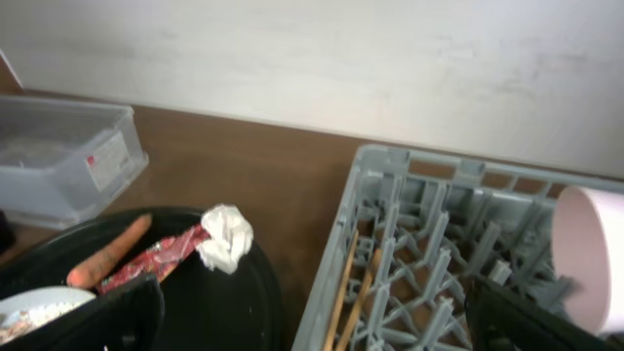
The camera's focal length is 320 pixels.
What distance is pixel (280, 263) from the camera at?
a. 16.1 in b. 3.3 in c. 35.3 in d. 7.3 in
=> a.
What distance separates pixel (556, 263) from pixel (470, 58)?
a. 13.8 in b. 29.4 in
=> a.
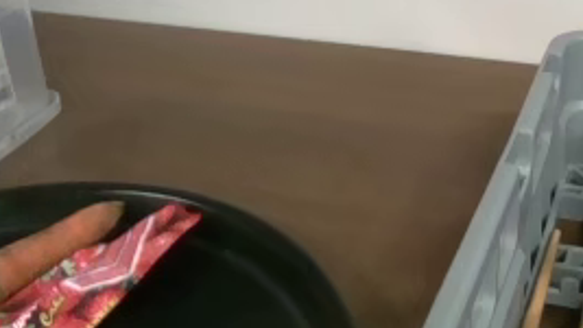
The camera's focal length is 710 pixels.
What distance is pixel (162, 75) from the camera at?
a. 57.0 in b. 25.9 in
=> b.
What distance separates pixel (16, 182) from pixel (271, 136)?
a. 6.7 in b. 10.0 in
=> a.
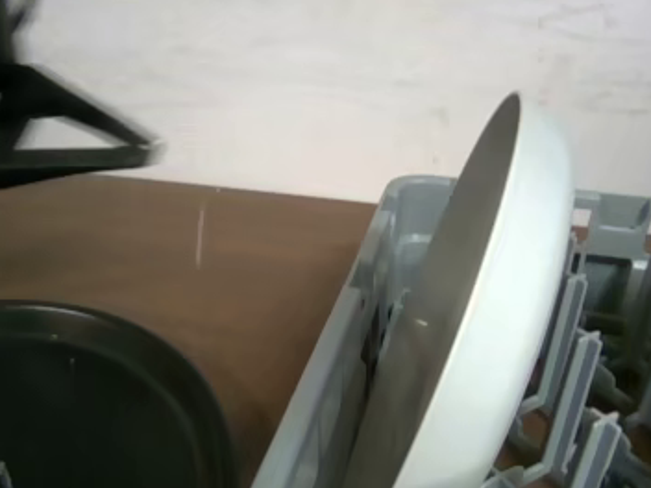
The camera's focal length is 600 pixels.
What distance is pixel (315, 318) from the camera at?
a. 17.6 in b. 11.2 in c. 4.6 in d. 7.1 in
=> a.
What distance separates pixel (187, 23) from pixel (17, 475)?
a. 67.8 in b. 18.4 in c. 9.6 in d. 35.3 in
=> b.
